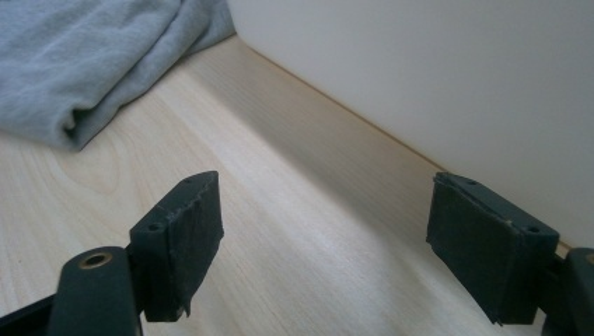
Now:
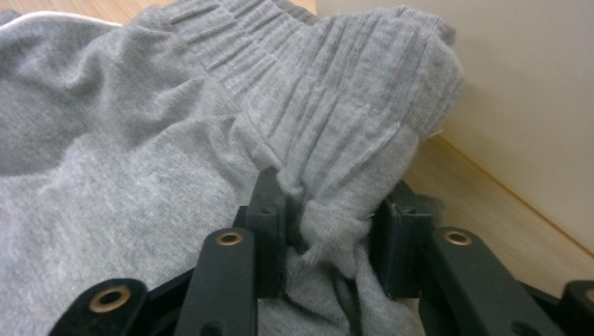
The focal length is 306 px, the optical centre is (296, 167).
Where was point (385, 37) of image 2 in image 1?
out of view
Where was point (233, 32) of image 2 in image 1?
out of view
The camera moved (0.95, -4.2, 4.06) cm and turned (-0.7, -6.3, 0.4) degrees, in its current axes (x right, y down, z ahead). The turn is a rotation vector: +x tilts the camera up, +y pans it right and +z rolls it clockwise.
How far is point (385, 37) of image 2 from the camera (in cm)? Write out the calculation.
Match in image 1: out of view, so can't triangulate
Depth ~ 7.8 cm
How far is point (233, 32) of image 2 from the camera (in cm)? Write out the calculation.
Match in image 1: out of view, so can't triangulate
Depth ~ 16.5 cm
